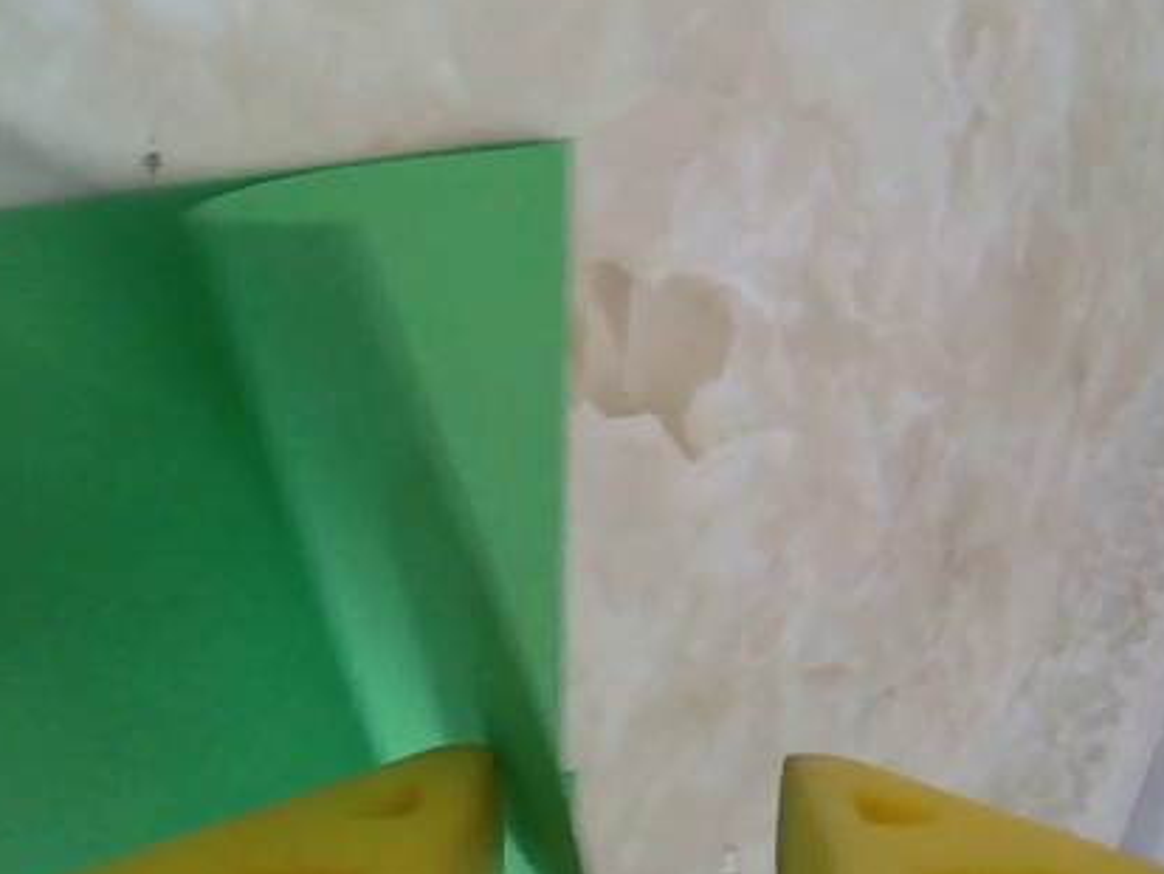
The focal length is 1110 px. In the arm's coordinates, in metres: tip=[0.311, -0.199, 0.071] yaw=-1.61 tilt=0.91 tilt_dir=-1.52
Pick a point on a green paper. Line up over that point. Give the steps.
Green paper: at (35, 565)
Spot straight below the gripper: (254, 589)
Offset right in the image ≈ -0.023 m
Offset up in the image ≈ 0.013 m
Image right, in the arm's axes = (cos(yaw), sin(yaw)) = (cos(-1.61), sin(-1.61)) = (-0.039, -0.999)
Image up, in the arm's axes = (-sin(yaw), cos(yaw)) = (0.999, -0.039)
Move = offset right · image right + offset up · image up = -0.023 · (-0.039, -0.999) + 0.013 · (0.999, -0.039) = (0.014, 0.022) m
Goal = tip + move = (0.311, -0.199) + (0.014, 0.022) = (0.325, -0.177) m
Distance to move = √(0.014² + 0.022²) = 0.026 m
Lined up before the move (within 0.02 m)? 0.026 ≥ 0.02, so no
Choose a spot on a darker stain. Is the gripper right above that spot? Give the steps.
Darker stain: at (652, 351)
Spot straight below the gripper: (254, 589)
Offset right in the image ≈ 0.072 m
Offset up in the image ≈ 0.010 m
Image right, in the arm's axes = (cos(yaw), sin(yaw)) = (cos(-1.61), sin(-1.61)) = (-0.039, -0.999)
Image up, in the arm's axes = (-sin(yaw), cos(yaw)) = (0.999, -0.039)
Move = offset right · image right + offset up · image up = 0.072 · (-0.039, -0.999) + 0.010 · (0.999, -0.039) = (0.007, -0.072) m
Goal = tip + move = (0.311, -0.199) + (0.007, -0.072) = (0.318, -0.271) m
Distance to move = √(0.007² + (-0.072)²) = 0.072 m
Lined up (within 0.02 m)? 0.072 ≥ 0.02, so no
